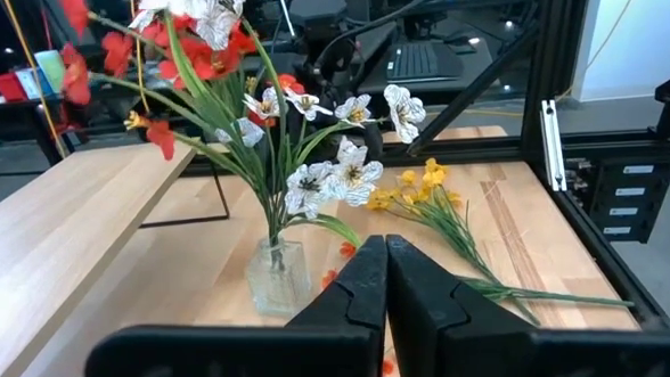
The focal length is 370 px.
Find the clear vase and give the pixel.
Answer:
(277, 273)

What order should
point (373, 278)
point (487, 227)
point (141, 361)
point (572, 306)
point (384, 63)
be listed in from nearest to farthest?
point (141, 361) < point (373, 278) < point (572, 306) < point (487, 227) < point (384, 63)

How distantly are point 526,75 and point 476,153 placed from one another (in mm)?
154

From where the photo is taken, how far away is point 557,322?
365mm

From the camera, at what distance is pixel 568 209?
52.2 centimetres

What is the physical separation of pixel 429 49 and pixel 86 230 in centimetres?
111.4

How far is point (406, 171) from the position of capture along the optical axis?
681mm

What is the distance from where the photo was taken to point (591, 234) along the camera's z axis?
467 millimetres

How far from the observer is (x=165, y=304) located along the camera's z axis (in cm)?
45.8

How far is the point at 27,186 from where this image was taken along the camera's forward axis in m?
0.459

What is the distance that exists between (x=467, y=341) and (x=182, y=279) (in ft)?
1.666

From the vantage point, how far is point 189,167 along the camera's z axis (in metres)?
0.778

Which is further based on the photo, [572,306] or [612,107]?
[612,107]

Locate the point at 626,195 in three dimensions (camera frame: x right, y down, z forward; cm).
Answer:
(52.4, 1.2, 64.9)

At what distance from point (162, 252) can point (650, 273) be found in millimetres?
1762

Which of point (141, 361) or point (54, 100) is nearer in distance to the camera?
point (141, 361)

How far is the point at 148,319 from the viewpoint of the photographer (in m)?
0.438

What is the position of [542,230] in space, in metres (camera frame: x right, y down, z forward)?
(0.282, 0.057, 0.493)
